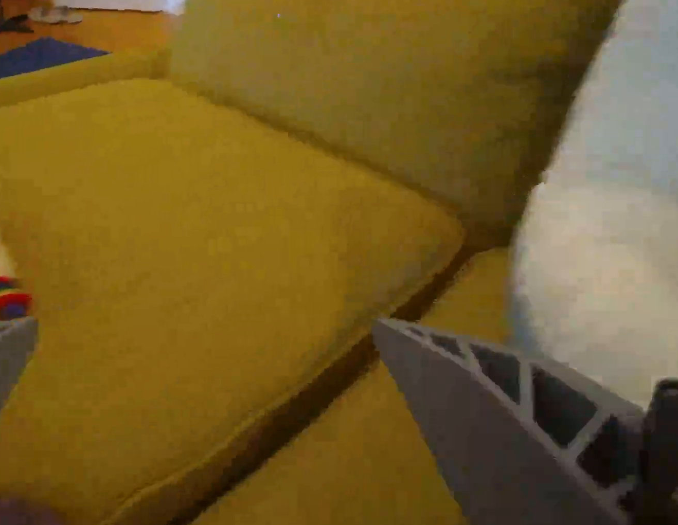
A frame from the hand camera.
> If I'm looking through this camera, how far away is the spot at x=131, y=18 (inches)? Format: JSON
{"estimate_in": 115.5}
> Estimate the distance that separates the spot at x=206, y=100 and the spot at x=153, y=29. (Unit: inches) Format: JSON
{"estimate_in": 104.5}
> I want the one farther from the camera, the spot at x=521, y=428 or the spot at x=207, y=316. Format: JSON
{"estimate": "spot at x=207, y=316"}
> Checking: how far is the spot at x=153, y=29 from my camera right now (inches)? Format: JSON
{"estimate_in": 110.9}
> Which of these is closer to the viewer: the spot at x=186, y=297 or the spot at x=356, y=274? Format: JSON
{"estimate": "spot at x=186, y=297"}
> What is the distance between the camera and the spot at x=206, y=100 (inches)? Format: JSON
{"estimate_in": 25.8}
> How far is the spot at x=356, y=274 to the spot at x=186, y=297 (inches)? Format: JSON
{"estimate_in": 5.4}
